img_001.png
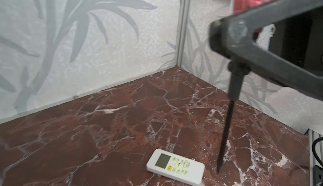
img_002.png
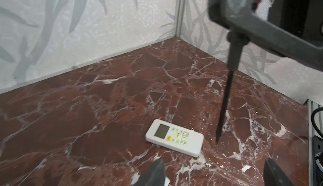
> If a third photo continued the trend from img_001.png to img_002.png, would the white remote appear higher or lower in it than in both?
Higher
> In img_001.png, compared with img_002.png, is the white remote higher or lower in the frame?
Lower
